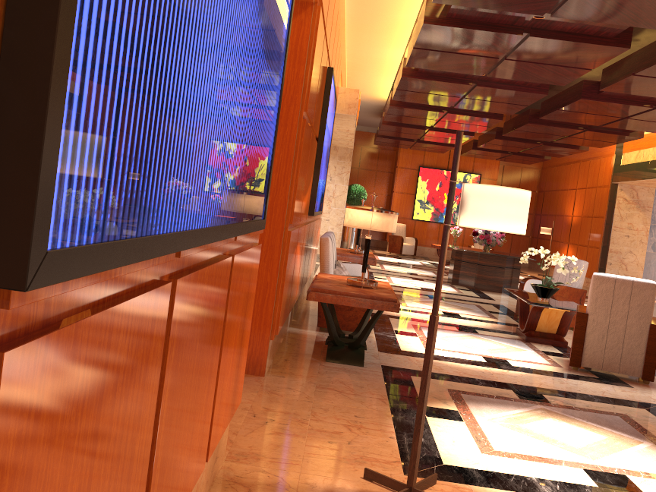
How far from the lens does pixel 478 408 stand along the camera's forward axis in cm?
470

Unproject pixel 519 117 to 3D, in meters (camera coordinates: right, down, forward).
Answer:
(3.85, -2.58, 13.48)

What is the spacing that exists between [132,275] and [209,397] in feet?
3.47

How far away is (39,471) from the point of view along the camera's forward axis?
0.94m

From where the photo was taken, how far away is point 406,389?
4.96 m

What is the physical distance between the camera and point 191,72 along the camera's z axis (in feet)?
4.09

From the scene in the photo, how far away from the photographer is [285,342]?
597 cm

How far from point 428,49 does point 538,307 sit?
3317 millimetres

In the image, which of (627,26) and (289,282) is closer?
(289,282)

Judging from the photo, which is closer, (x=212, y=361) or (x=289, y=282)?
(x=212, y=361)

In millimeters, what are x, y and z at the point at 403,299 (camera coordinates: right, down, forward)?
(1130, 799, 10125)

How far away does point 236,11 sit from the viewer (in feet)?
5.16

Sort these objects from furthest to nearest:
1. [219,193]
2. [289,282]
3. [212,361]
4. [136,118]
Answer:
1. [289,282]
2. [212,361]
3. [219,193]
4. [136,118]

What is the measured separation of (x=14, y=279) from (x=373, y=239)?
23.4m

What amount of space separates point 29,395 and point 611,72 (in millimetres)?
9214

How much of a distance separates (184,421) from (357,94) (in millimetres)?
9346

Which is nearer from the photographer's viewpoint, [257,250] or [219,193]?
[219,193]

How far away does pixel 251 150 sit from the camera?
2102 millimetres

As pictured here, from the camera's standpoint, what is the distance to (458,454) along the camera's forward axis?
3.73 meters

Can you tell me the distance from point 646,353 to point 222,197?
18.4 feet

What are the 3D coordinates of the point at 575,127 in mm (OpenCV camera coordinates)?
(4682, -2247, 12707)

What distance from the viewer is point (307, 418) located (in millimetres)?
3981

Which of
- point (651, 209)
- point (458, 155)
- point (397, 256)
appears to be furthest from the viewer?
point (397, 256)
